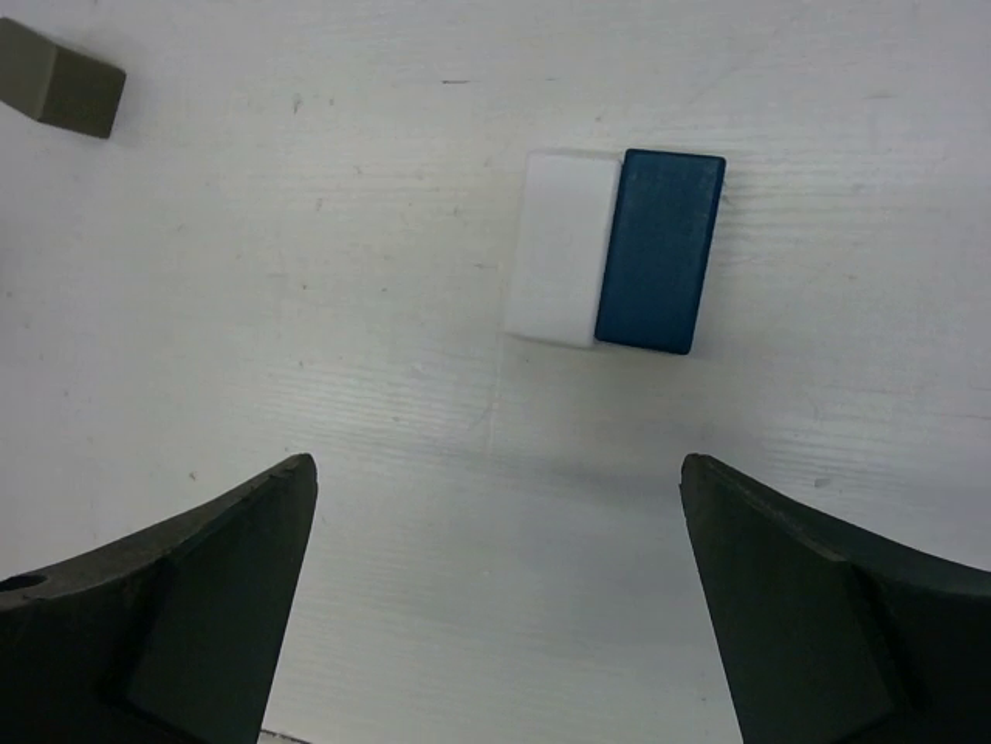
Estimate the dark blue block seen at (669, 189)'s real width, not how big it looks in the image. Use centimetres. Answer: Maybe 2.9 centimetres.
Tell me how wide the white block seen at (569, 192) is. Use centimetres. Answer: Something like 2.8 centimetres.
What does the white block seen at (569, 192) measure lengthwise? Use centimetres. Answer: My estimate is 5.9 centimetres.
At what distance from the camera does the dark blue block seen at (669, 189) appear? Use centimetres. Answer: I'd say 17.9 centimetres.
